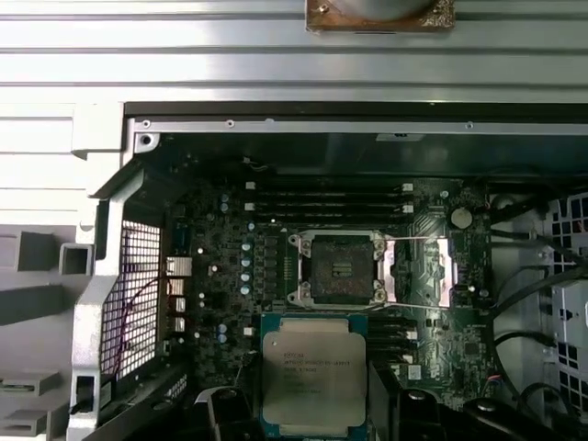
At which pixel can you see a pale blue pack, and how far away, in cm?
not in frame
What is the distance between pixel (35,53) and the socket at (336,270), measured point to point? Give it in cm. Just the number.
40.8
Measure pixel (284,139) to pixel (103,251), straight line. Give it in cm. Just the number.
13.3
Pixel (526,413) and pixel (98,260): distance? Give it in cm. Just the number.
36.5
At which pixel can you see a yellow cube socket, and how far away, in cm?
can't see any yellow cube socket
